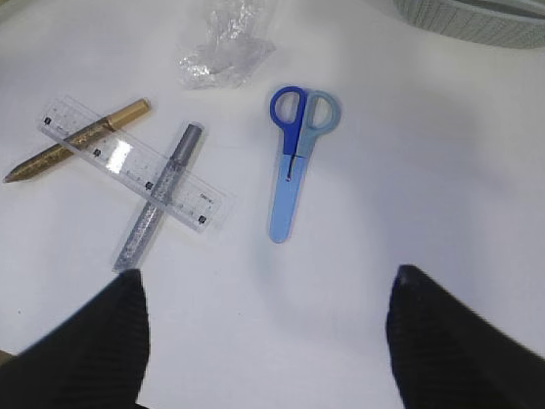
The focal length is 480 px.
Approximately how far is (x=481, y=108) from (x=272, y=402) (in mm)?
273

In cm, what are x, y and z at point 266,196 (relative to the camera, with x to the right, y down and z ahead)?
(-0.5, -0.7, 38.1)

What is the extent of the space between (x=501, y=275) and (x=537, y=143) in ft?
0.332

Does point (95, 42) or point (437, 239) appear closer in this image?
point (437, 239)

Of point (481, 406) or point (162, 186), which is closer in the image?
point (481, 406)

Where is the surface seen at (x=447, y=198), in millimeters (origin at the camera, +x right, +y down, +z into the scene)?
(132, -5, 364)

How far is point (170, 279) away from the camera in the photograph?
386 millimetres

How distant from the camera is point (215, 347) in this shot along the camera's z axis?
37.9 cm

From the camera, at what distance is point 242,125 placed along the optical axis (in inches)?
15.19

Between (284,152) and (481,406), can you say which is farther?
(284,152)

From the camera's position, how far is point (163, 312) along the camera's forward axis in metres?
0.385

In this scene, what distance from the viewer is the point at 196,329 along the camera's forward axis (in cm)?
38.2

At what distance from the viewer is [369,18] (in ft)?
1.240

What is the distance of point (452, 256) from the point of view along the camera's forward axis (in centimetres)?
36.2

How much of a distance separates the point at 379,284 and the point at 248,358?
4.53 inches

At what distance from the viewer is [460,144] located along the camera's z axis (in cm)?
36.5

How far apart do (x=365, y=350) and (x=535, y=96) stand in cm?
22.8

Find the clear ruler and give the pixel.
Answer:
(136, 162)
